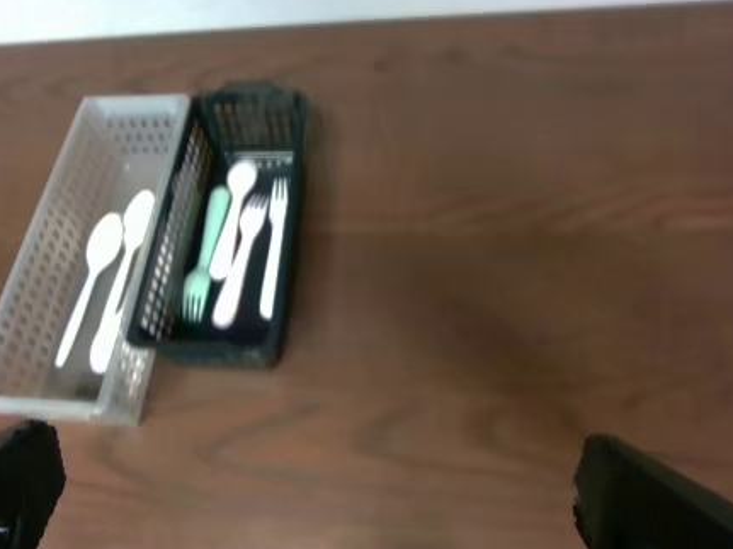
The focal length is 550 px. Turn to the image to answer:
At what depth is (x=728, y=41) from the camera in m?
0.699

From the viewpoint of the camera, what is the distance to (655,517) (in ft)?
0.257

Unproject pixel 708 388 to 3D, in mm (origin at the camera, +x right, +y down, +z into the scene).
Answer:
(287, 96, 493)

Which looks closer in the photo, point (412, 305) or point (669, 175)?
point (412, 305)

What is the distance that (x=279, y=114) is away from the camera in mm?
584

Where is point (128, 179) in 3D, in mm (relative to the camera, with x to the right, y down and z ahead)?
(-279, -111, 620)

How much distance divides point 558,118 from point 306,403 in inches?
16.94

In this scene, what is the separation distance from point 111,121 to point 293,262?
10.26 inches

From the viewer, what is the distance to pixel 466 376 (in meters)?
0.502

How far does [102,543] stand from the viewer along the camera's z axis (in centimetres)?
43.7

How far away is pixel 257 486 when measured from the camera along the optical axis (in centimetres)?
45.8

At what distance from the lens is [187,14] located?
727 millimetres

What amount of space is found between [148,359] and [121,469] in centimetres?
9.9

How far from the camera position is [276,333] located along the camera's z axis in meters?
0.437

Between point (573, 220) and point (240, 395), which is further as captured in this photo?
point (573, 220)

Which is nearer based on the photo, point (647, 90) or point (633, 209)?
point (633, 209)

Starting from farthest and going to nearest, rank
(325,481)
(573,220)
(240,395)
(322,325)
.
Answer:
(573,220) → (322,325) → (240,395) → (325,481)

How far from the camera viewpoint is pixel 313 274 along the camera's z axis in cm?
55.7

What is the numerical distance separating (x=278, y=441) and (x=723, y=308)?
1.372 feet

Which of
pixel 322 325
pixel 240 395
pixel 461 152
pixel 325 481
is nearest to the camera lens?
pixel 325 481

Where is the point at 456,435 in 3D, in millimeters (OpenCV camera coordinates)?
(75, 136, 476)

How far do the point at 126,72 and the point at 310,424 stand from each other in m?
0.544

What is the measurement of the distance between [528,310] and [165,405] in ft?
1.141
